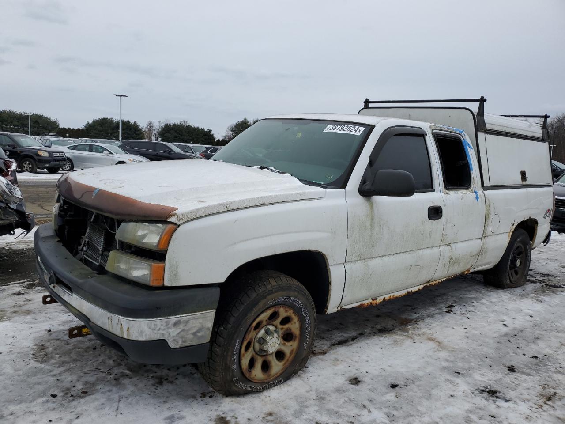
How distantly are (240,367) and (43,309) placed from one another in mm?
2245

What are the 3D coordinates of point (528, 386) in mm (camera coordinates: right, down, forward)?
(1675, 1188, 3168)

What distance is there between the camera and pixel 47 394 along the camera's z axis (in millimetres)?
2729

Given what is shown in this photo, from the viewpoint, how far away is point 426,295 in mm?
5168

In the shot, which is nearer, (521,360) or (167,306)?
(167,306)

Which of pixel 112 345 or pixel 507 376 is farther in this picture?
pixel 507 376

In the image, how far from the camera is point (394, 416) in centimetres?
271

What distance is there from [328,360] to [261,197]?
1.42 meters

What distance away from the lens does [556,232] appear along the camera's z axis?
10.1m

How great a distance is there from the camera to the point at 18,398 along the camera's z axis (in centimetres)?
267

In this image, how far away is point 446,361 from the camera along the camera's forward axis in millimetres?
3484

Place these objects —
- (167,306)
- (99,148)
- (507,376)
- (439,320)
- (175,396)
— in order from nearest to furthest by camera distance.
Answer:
(167,306)
(175,396)
(507,376)
(439,320)
(99,148)

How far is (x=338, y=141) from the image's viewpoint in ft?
11.6

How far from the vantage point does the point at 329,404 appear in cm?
278

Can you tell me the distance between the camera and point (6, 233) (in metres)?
5.11

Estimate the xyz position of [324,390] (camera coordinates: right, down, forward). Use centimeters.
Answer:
(27, 113, 294)

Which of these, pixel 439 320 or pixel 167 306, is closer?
pixel 167 306

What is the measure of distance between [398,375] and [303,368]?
0.66 metres

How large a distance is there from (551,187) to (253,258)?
496 cm

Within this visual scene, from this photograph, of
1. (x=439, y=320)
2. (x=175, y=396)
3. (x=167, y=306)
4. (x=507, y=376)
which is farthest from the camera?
(x=439, y=320)

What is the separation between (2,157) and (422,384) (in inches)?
311

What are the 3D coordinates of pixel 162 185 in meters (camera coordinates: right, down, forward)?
(-0.71, -0.16, 2.75)

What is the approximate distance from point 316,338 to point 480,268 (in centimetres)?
211
